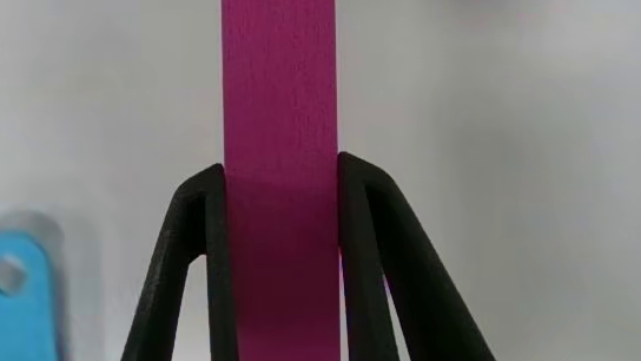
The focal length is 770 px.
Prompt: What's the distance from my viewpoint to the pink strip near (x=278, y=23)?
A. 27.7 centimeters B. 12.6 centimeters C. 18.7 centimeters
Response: B

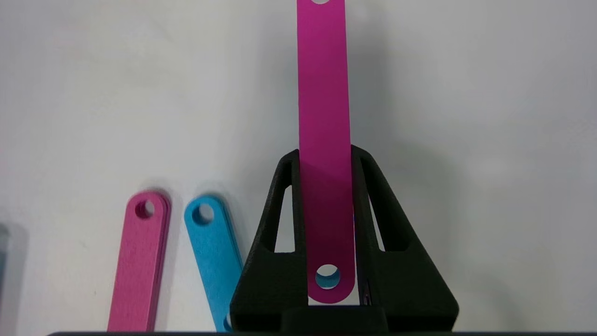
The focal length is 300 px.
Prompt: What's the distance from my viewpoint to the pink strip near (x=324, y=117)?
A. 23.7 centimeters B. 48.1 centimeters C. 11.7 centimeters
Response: C

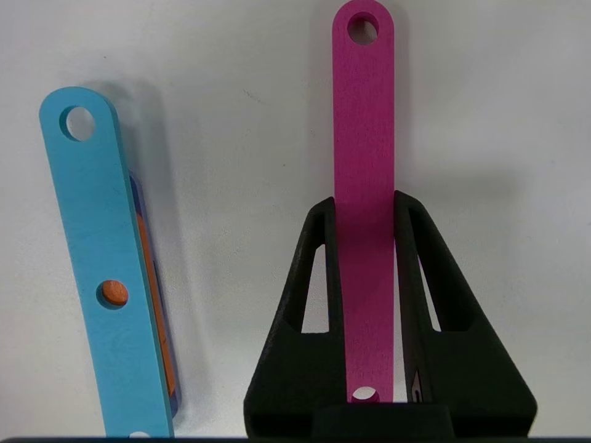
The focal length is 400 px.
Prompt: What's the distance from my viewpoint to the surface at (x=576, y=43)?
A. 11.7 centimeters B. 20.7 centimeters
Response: A

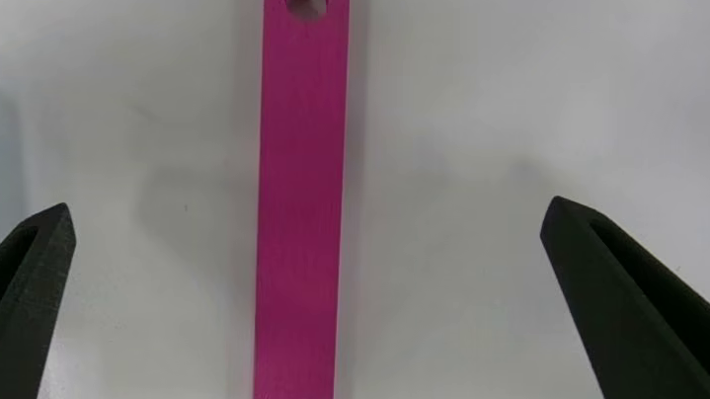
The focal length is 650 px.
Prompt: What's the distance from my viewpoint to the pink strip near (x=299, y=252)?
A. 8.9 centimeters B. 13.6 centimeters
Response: B

